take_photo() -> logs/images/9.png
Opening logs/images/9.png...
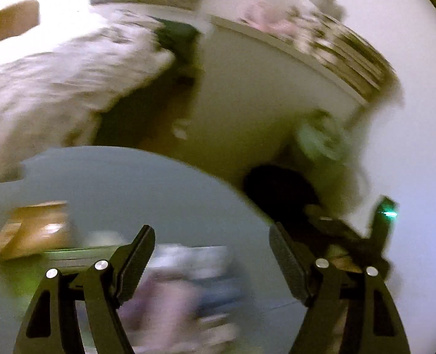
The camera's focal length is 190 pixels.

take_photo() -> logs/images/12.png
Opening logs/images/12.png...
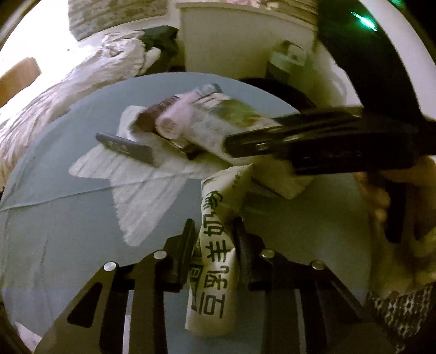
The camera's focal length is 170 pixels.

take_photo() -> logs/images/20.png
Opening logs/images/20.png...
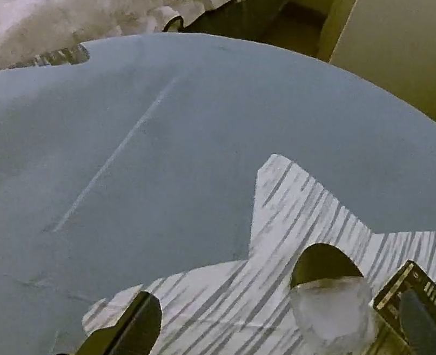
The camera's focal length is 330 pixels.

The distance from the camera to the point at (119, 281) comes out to 136 mm.
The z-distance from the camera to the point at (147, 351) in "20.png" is 96 mm.
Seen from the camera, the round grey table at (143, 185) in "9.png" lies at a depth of 231 mm.
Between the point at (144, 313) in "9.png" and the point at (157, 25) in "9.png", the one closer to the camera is the point at (144, 313) in "9.png".
